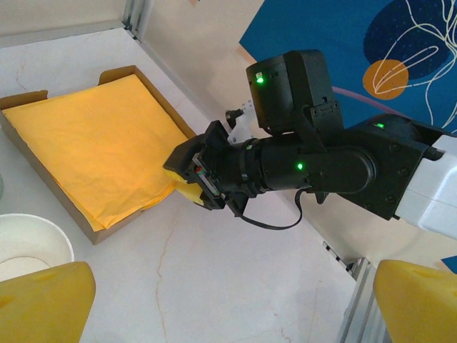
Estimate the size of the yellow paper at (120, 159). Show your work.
Physical size ≈ 20.0 cm
Edges: (70, 95), (155, 203)
Size in the image = √((155 − 70)² + (203 − 95)²) = 137 px
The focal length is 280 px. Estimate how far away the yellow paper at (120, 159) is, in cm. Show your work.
Depth = focal length × physical size / size in the image = 280 × 20.0 / 137 = 40.9 cm
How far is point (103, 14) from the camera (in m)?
0.57
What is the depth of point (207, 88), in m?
0.62
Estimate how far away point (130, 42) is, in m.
0.57
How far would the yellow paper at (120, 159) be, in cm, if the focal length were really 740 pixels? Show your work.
Depth = focal length × physical size / size in the image = 740 × 20.0 / 137 = 108.0 cm
